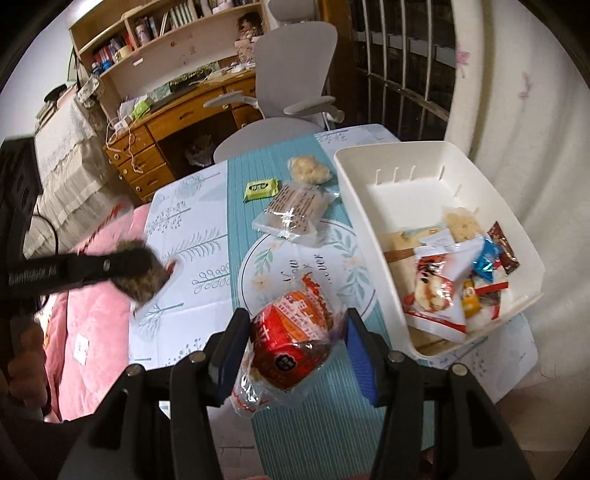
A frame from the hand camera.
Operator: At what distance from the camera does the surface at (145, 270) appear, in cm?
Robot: Roughly 14 centimetres
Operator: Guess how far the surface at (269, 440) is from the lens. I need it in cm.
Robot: Roughly 20 centimetres
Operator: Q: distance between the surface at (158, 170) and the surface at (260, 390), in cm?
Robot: Roughly 150 centimetres
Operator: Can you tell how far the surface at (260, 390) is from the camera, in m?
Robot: Roughly 0.11 metres
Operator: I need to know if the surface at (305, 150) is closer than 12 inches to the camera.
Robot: No
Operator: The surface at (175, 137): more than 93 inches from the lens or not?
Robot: No
